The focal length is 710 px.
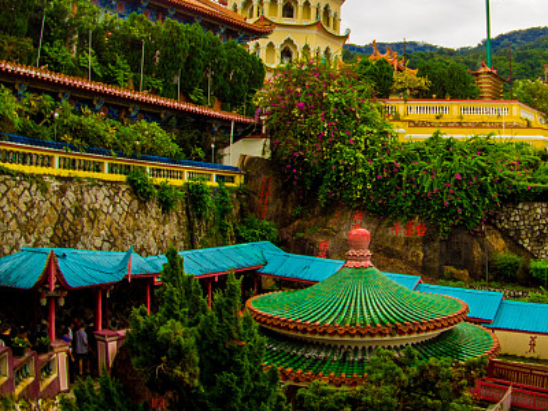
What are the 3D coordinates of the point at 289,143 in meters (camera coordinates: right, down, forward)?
(0.63, -2.42, 27.54)

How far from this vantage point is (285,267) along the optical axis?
22.9 m

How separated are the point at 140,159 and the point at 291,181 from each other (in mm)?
8101

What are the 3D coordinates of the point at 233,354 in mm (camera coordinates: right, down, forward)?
(-427, 1660, 8310)

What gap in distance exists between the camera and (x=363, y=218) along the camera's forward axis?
27.2 m

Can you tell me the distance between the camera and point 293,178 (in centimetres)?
2846

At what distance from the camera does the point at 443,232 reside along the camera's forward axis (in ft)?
85.4

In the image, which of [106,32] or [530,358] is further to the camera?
[106,32]

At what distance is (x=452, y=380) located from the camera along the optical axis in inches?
381

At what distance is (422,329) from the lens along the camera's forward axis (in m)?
10.9

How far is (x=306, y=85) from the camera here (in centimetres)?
2814

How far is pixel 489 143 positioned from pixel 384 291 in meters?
17.5

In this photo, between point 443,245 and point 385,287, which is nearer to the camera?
point 385,287

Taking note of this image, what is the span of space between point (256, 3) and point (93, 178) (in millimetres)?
27802

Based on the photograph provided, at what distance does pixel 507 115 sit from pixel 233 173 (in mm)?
12410

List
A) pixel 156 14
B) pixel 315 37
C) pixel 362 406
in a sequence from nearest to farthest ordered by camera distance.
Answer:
pixel 362 406
pixel 156 14
pixel 315 37

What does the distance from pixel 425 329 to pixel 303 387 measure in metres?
2.04

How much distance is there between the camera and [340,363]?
35.4 ft

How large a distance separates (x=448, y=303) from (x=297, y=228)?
15.9 metres

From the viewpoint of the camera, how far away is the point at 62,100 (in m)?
22.7

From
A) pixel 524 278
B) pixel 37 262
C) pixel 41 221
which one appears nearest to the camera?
pixel 37 262

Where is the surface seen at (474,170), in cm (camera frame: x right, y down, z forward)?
(753, -128, 2592)
